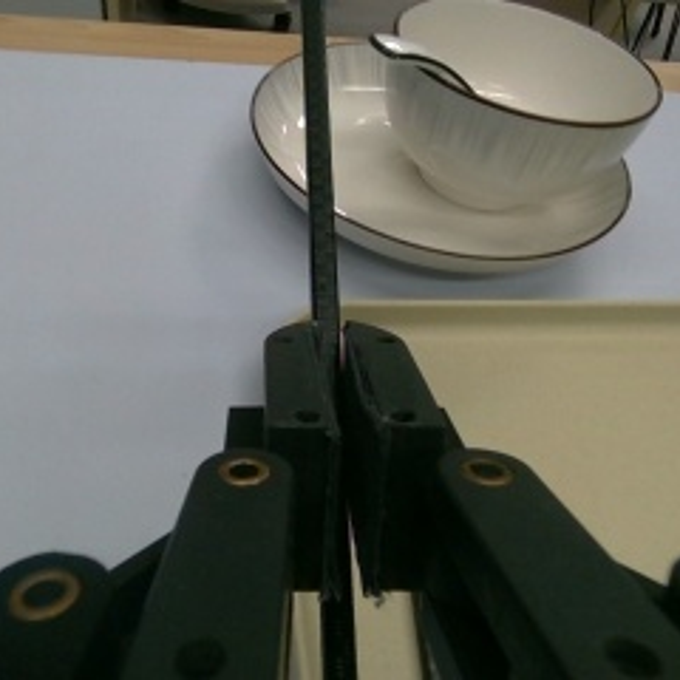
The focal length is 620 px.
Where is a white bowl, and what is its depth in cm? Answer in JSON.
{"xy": [505, 143], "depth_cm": 23.6}
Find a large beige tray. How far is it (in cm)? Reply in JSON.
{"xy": [678, 409], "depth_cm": 23.5}
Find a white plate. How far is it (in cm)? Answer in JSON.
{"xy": [398, 219], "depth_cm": 28.3}
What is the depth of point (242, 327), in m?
0.240
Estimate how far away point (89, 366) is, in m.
0.220
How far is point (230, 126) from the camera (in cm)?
33.3
